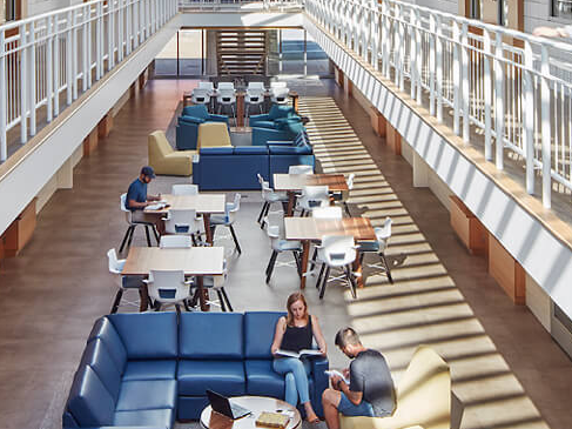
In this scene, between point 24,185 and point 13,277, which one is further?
point 13,277

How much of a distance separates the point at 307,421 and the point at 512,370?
7.55 ft

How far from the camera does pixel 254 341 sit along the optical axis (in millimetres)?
11646

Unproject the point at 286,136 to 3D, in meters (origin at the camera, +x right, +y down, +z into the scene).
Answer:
(0.00, -1.65, 25.23)

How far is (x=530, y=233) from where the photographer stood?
274 inches

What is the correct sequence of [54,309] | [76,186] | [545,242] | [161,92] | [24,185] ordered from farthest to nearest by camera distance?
1. [161,92]
2. [76,186]
3. [54,309]
4. [24,185]
5. [545,242]

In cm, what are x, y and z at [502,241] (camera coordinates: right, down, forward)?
(139, 17, 768)

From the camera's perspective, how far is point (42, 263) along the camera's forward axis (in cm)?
1609

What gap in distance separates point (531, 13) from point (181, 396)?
8254mm

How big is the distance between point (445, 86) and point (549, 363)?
3.20 m

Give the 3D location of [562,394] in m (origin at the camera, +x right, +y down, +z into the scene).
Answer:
(2.60, 1.69, 11.32)

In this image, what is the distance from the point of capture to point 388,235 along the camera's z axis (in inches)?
607

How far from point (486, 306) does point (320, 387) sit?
367 cm

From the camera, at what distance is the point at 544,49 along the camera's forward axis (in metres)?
7.05

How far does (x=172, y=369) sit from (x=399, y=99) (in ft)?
12.0

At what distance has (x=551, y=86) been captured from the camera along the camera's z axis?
6.95 metres

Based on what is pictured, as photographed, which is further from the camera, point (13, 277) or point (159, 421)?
point (13, 277)

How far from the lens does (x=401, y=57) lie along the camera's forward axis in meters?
13.1

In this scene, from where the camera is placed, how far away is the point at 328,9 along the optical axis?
80.1ft

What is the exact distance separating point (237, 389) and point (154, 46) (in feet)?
44.5

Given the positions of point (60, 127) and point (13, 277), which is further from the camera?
point (13, 277)

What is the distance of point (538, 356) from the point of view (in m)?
12.4

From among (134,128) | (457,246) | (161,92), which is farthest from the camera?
(161,92)
